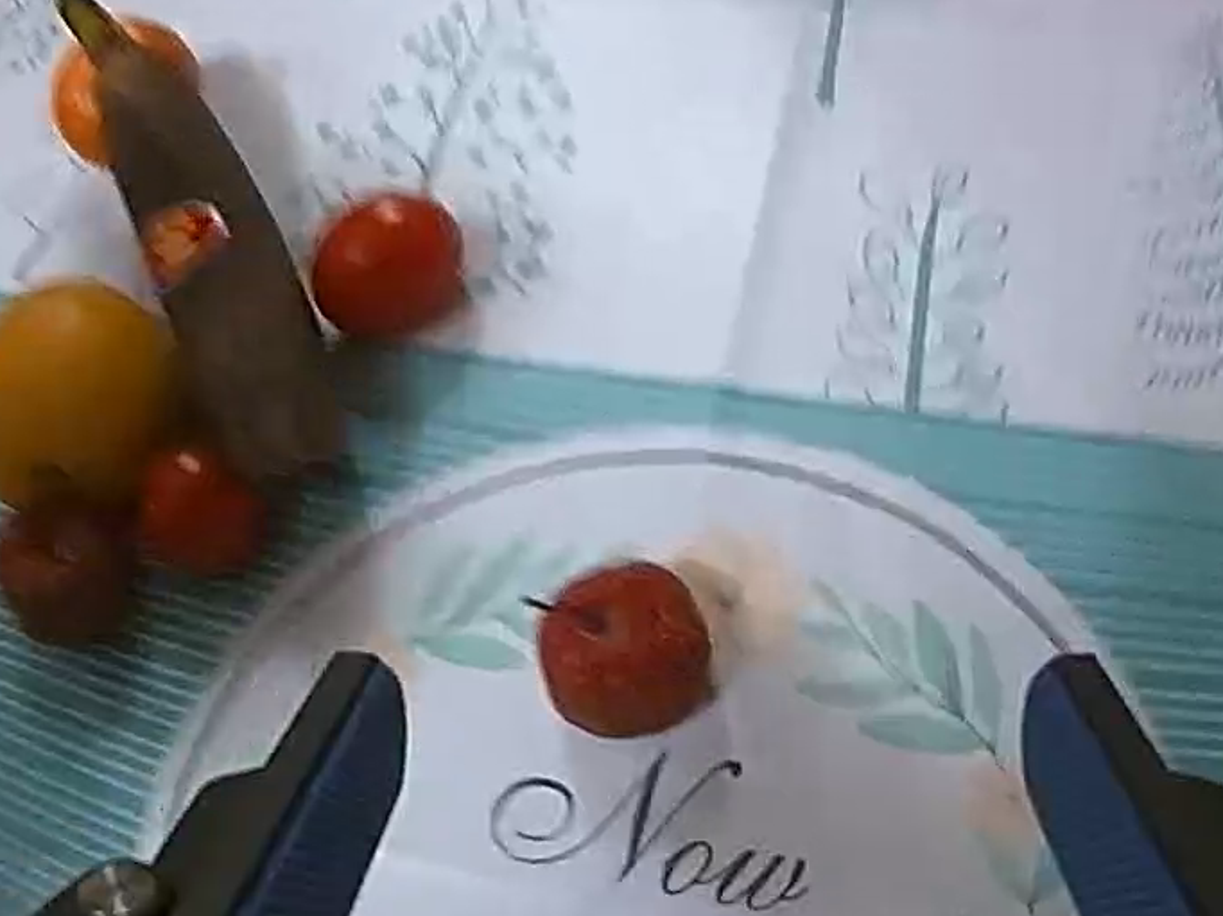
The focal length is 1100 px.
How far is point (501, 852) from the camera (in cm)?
18.7
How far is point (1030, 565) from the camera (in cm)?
20.7
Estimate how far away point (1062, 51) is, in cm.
28.4
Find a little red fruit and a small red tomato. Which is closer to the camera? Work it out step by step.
Little red fruit: pixel (623, 639), depth ~ 18.5 cm
Small red tomato: pixel (384, 275), depth ~ 23.4 cm
Compare the depths: 18.5 < 23.4
Closer: little red fruit
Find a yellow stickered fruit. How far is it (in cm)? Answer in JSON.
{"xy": [76, 371], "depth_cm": 20.2}
